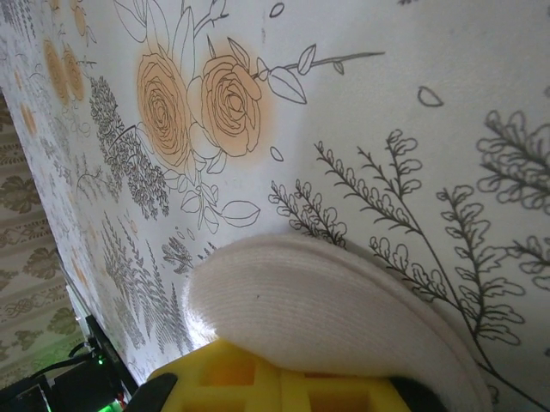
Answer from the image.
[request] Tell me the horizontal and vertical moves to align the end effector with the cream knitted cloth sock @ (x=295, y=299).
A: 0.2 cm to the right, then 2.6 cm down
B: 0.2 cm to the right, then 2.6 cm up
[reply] B
